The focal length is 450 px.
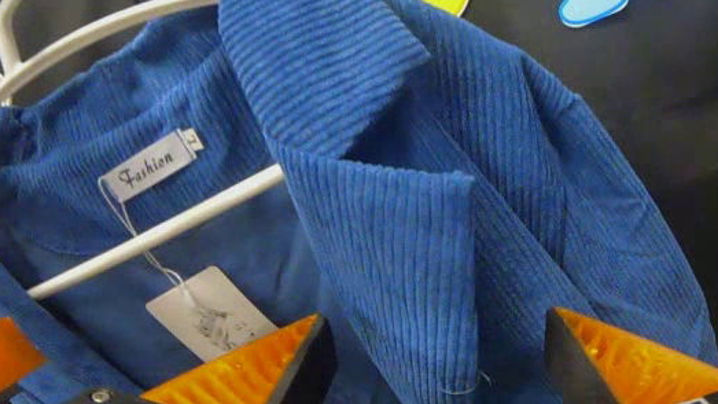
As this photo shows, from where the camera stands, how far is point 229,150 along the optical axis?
6.87 inches

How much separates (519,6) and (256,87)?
0.657 meters

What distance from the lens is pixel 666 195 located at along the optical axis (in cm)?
63.0

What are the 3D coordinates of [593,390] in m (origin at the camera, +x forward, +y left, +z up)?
(0.100, -0.060, -0.064)

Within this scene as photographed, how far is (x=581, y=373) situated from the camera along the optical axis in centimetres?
11.2

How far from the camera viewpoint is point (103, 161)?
0.170 m

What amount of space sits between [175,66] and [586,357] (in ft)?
0.627

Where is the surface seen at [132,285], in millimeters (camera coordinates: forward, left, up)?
(193, 111, -51)

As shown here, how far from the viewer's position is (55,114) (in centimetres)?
16.6

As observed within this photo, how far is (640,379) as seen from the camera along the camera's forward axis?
9.2cm

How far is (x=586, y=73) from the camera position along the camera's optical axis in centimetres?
60.8

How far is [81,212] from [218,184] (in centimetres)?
7.5

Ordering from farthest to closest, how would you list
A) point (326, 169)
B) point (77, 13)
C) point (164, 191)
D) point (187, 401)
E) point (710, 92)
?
point (77, 13), point (710, 92), point (164, 191), point (326, 169), point (187, 401)

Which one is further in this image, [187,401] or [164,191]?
[164,191]

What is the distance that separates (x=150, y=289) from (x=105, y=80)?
110mm

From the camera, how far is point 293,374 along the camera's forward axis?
12.1 centimetres

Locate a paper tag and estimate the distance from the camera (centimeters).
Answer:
(212,315), 20.1 centimeters

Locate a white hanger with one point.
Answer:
[99,25]

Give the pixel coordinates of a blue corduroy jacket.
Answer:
(390, 164)

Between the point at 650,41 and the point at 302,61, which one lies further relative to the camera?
the point at 650,41
